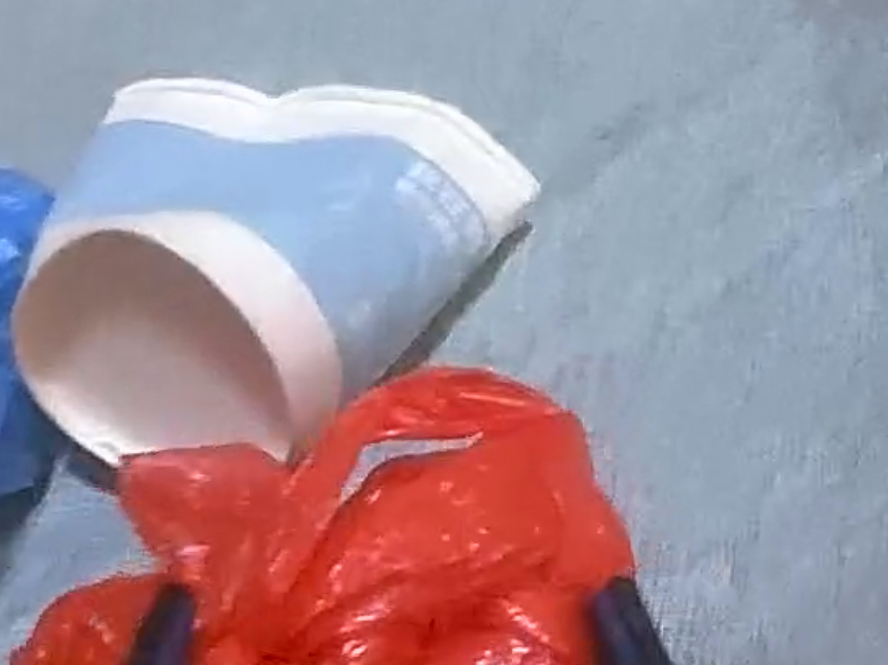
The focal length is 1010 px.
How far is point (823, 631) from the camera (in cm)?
13.1
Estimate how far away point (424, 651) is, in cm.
10.6
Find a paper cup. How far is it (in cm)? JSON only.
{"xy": [243, 253], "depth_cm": 13.6}
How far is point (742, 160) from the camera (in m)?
0.20
